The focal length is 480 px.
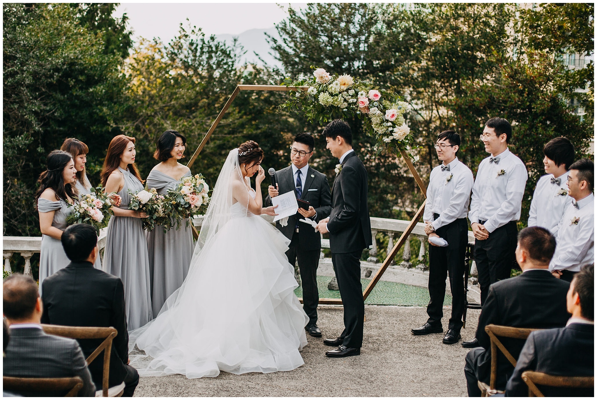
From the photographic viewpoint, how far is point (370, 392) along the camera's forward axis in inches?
149

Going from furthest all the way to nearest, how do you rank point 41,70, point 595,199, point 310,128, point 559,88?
point 310,128 → point 41,70 → point 559,88 → point 595,199

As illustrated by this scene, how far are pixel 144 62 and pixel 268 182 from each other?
608 cm

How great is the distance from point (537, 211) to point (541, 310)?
2.14 meters

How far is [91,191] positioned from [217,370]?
7.65ft

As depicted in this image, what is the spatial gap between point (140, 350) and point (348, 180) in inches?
101

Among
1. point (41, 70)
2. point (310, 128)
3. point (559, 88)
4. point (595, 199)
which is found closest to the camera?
point (595, 199)

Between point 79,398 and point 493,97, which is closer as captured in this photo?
point 79,398

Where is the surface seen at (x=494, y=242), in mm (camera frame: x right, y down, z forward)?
(1947, 423, 4793)

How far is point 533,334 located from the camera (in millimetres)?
2461

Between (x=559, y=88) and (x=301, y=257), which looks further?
(x=559, y=88)

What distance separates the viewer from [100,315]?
115 inches

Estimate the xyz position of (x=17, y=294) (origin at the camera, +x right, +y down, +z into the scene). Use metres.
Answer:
(-1.34, 0.45, 2.30)

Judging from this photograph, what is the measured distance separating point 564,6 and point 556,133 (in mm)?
2756

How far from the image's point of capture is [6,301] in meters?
2.27

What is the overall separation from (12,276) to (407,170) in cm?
1438

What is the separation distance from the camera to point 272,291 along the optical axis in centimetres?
445

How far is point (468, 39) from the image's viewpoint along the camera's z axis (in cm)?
1421

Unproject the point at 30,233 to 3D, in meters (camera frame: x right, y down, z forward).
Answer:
(-6.99, 0.87, 12.56)

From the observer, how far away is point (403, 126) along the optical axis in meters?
5.30

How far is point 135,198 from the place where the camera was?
4941mm

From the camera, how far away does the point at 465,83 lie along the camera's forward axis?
12625mm

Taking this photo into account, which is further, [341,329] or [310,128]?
[310,128]
